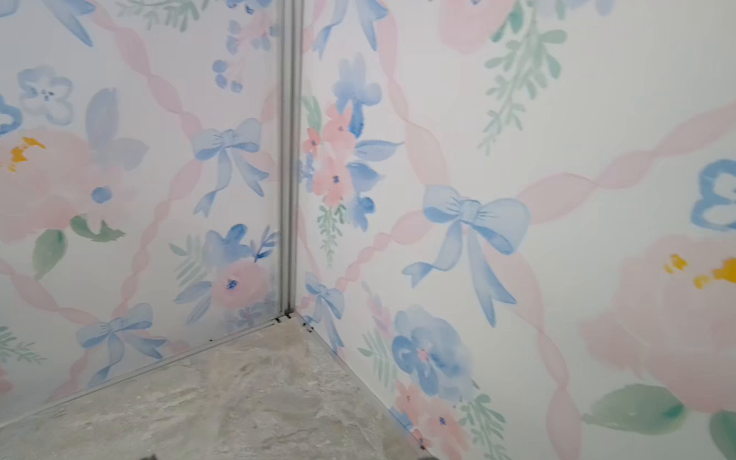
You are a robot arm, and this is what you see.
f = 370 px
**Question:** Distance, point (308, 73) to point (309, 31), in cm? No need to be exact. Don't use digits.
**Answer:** Six centimetres.

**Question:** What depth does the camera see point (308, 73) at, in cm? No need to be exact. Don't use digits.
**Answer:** Sixty-nine centimetres.

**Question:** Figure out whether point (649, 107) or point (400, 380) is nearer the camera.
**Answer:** Point (649, 107).

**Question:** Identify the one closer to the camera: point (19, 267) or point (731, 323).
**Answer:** Point (731, 323).

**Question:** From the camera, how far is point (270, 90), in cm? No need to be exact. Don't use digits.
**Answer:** Sixty-nine centimetres.

